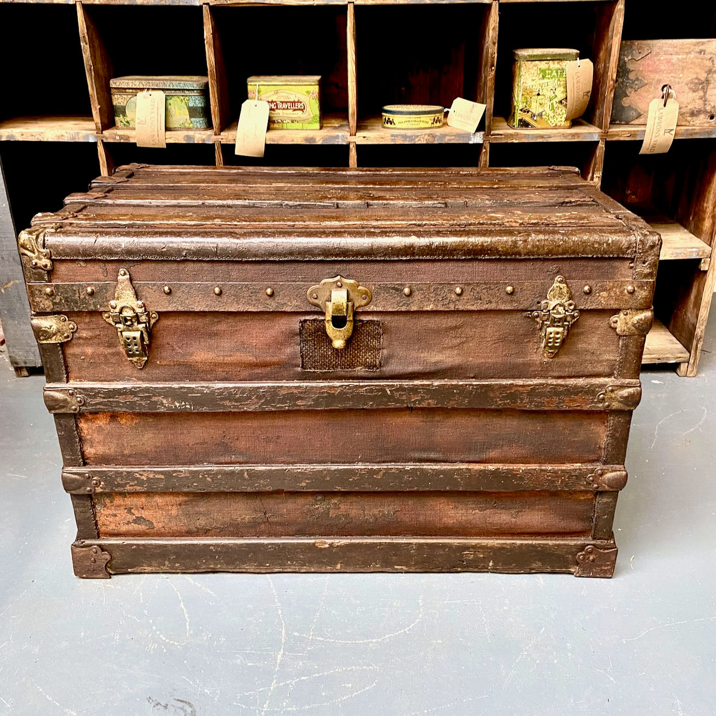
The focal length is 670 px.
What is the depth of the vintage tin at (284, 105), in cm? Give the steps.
Edge pixels: (248, 98), (321, 98)
Real size ≈ 25.8 cm
Apparent size = 321 - 248 = 73 px
Distance from the camera = focal length * real size / apparent size = 670 * 25.8 / 73 = 236.8 cm
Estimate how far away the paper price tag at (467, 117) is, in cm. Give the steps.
Edge pixels: (444, 110), (479, 122)
Real size ≈ 13.0 cm
Apparent size = sqrt((479 - 444)^2 + (122 - 110)^2) = 37 px
Distance from the camera = focal length * real size / apparent size = 670 * 13.0 / 37 = 235.4 cm
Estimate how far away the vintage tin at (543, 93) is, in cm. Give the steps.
Edge pixels: (543, 48), (543, 128)
Real size ≈ 28.2 cm
Apparent size = 128 - 48 = 80 px
Distance from the camera = focal length * real size / apparent size = 670 * 28.2 / 80 = 236.2 cm
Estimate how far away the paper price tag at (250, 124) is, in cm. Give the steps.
Edge pixels: (255, 99), (248, 156)
Real size ≈ 19.9 cm
Apparent size = sqrt((255 - 248)^2 + (156 - 99)^2) = 57 px
Distance from the camera = focal length * real size / apparent size = 670 * 19.9 / 57 = 233.9 cm
